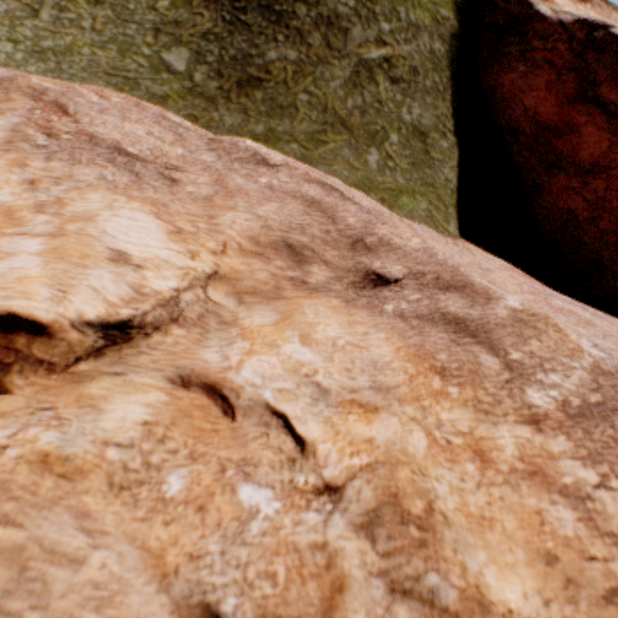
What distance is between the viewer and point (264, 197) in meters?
19.7

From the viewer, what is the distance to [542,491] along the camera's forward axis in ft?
39.6

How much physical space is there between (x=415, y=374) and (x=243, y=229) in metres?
7.34

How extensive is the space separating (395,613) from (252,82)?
878 inches

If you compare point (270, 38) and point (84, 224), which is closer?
point (84, 224)

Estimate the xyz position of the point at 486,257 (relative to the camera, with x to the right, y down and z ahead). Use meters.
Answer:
(7.78, -2.25, 23.61)

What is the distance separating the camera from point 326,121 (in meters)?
25.4

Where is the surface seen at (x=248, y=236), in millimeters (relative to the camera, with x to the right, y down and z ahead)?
(-1710, -2292, 18186)

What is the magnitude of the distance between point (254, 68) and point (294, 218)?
420 inches

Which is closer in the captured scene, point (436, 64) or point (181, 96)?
point (181, 96)

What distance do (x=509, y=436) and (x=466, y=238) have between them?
44.2 ft

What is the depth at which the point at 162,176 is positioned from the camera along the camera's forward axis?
19.5 meters

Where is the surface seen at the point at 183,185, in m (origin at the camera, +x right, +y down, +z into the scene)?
(-3.90, -4.08, 19.39)

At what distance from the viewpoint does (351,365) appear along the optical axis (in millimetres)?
15102

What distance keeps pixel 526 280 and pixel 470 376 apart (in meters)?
9.80

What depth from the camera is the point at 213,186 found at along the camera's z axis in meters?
19.6

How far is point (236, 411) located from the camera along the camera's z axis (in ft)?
46.0

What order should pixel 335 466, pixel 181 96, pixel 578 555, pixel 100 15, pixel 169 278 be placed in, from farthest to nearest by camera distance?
1. pixel 100 15
2. pixel 181 96
3. pixel 169 278
4. pixel 335 466
5. pixel 578 555

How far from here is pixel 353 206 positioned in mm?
20473

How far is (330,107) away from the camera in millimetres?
25692

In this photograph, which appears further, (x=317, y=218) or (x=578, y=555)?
(x=317, y=218)

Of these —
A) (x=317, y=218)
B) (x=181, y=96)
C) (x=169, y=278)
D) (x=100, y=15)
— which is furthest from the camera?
(x=100, y=15)

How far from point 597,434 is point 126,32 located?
83.6 feet
